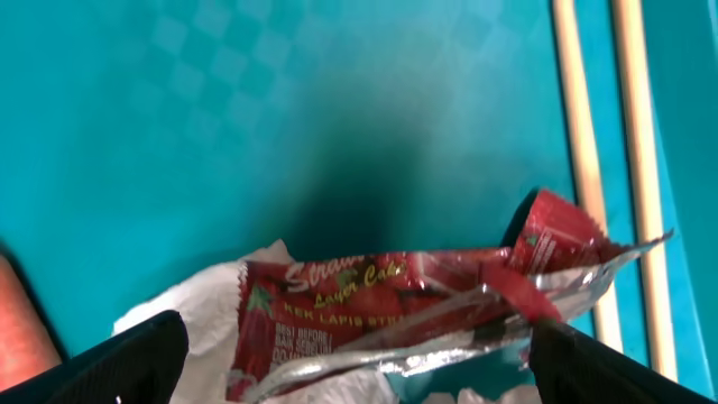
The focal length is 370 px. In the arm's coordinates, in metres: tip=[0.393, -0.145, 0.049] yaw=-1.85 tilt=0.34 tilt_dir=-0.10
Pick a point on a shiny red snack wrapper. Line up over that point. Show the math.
Shiny red snack wrapper: pixel (404, 304)
Spot straight below the gripper: (364, 280)
Error right in the image ~ 0.015 m
Error up in the image ~ -0.008 m
Image right, in the arm's axes = (cos(yaw), sin(yaw)) = (cos(-1.85), sin(-1.85)) = (-0.276, -0.961)
Image up, in the arm's axes = (-sin(yaw), cos(yaw)) = (0.961, -0.276)
Move = error right * image right + error up * image up = 0.015 * (-0.276, -0.961) + (-0.008) * (0.961, -0.276) = (-0.012, -0.012) m
Goal = tip + move = (0.393, -0.145) + (-0.012, -0.012) = (0.381, -0.157) m
Length of the move = sqrt((-0.012)**2 + (-0.012)**2) = 0.017 m
Lined up to begin with (within 0.02 m)? 0.017 < 0.02, so yes
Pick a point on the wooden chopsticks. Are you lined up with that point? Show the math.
Wooden chopsticks: pixel (583, 146)
Spot straight below the gripper: (364, 280)
Error right in the image ~ 0.077 m
Error up in the image ~ 0.050 m
Image right, in the arm's axes = (cos(yaw), sin(yaw)) = (cos(-1.85), sin(-1.85)) = (-0.276, -0.961)
Image up, in the arm's axes = (-sin(yaw), cos(yaw)) = (0.961, -0.276)
Move = error right * image right + error up * image up = 0.077 * (-0.276, -0.961) + 0.050 * (0.961, -0.276) = (0.027, -0.088) m
Goal = tip + move = (0.393, -0.145) + (0.027, -0.088) = (0.420, -0.233) m
Length of the move = sqrt(0.027**2 + (-0.088)**2) = 0.092 m
Lined up (within 0.02 m)? 0.092 >= 0.02, so no
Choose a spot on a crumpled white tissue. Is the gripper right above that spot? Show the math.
Crumpled white tissue: pixel (191, 309)
Spot straight below the gripper: (364, 280)
Error right in the image ~ -0.065 m
Error up in the image ~ -0.011 m
Image right, in the arm's axes = (cos(yaw), sin(yaw)) = (cos(-1.85), sin(-1.85)) = (-0.276, -0.961)
Image up, in the arm's axes = (-sin(yaw), cos(yaw)) = (0.961, -0.276)
Move = error right * image right + error up * image up = -0.065 * (-0.276, -0.961) + (-0.011) * (0.961, -0.276) = (0.007, 0.066) m
Goal = tip + move = (0.393, -0.145) + (0.007, 0.066) = (0.400, -0.079) m
Length of the move = sqrt(0.007**2 + 0.066**2) = 0.066 m
Lined up (within 0.02 m)? 0.066 >= 0.02, so no
